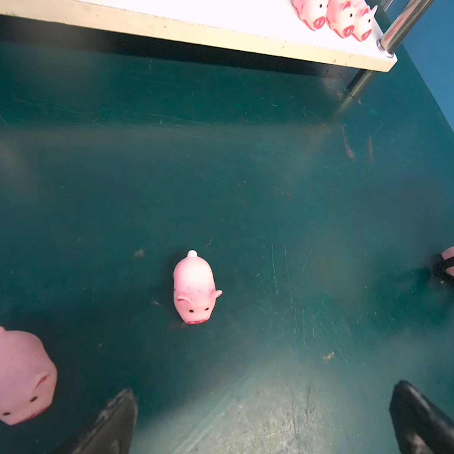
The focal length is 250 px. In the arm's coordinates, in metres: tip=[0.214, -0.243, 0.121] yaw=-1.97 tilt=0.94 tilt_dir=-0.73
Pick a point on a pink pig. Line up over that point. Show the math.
Pink pig: pixel (11, 364)
Spot straight below the gripper: (197, 381)
Gap right in the image ≈ -0.103 m
Gap up in the image ≈ 0.011 m
Image right, in the arm's axes = (cos(yaw), sin(yaw)) = (cos(-1.97), sin(-1.97)) = (-0.389, -0.921)
Image up, in the arm's axes = (-sin(yaw), cos(yaw)) = (0.921, -0.389)
Move = gap right × image right + gap up × image up = -0.103 × (-0.389, -0.921) + 0.011 × (0.921, -0.389) = (0.050, 0.091) m
New position = tip + move = (0.214, -0.243) + (0.050, 0.091) = (0.264, -0.152) m
Distance to move = √(0.050² + 0.091²) = 0.104 m
Already lined up (within 0.02 m)? 0.104 ≥ 0.02, so no
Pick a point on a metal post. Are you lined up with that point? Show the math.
Metal post: pixel (407, 24)
Spot straight below the gripper: (197, 381)
Gap right in the image ≈ 0.202 m
Gap up in the image ≈ 0.372 m
Image right, in the arm's axes = (cos(yaw), sin(yaw)) = (cos(-1.97), sin(-1.97)) = (-0.389, -0.921)
Image up, in the arm's axes = (-sin(yaw), cos(yaw)) = (0.921, -0.389)
Move = gap right × image right + gap up × image up = 0.202 × (-0.389, -0.921) + 0.372 × (0.921, -0.389) = (0.264, -0.331) m
New position = tip + move = (0.214, -0.243) + (0.264, -0.331) = (0.478, -0.574) m
Distance to move = √(0.264² + (-0.331)²) = 0.423 m
Lined up (within 0.02 m)? 0.423 ≥ 0.02, so no
